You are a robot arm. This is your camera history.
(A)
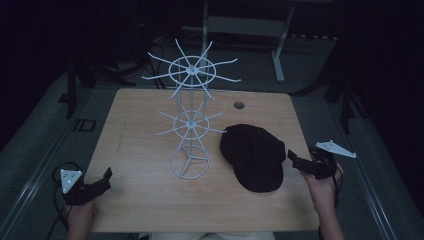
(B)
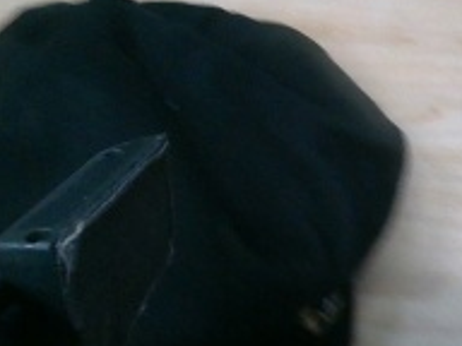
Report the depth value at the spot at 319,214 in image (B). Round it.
approx. 17 centimetres
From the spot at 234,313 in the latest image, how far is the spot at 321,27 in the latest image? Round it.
approx. 23 centimetres
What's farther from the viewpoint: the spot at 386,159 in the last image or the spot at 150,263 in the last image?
the spot at 386,159 in the last image
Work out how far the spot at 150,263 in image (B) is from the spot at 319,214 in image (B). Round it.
approx. 9 centimetres
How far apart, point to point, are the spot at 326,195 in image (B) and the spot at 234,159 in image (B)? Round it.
approx. 3 centimetres
